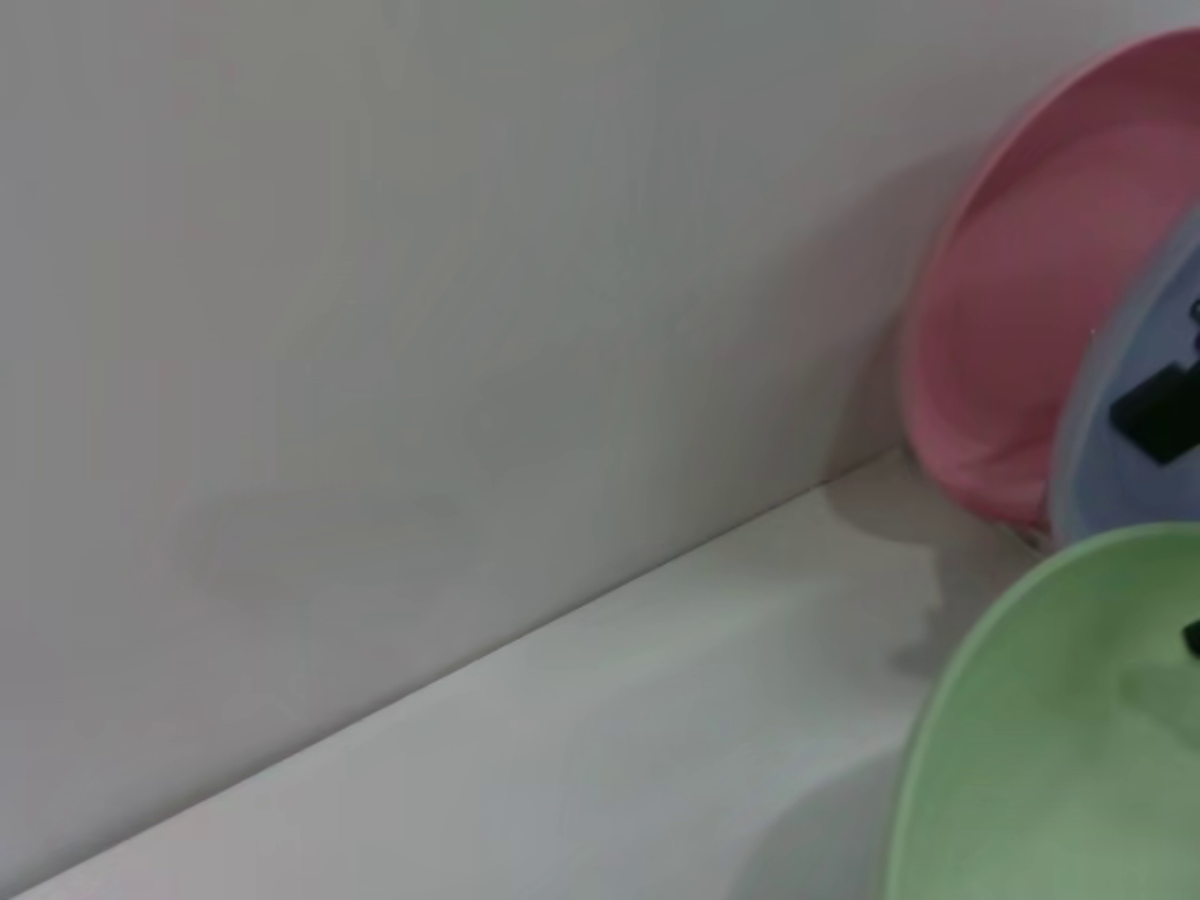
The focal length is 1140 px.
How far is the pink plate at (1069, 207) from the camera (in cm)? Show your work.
Physical size ~ 16.7 cm
Opposite edges: (941, 484), (1153, 39)
Apparent size = sqrt((1153 - 941)**2 + (484 - 39)**2) = 493 px
Depth = focal length * physical size / apparent size = 1140 * 16.7 / 493 = 38.6 cm
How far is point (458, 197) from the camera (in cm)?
33.0
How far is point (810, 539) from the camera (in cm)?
50.1
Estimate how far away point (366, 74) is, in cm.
29.4
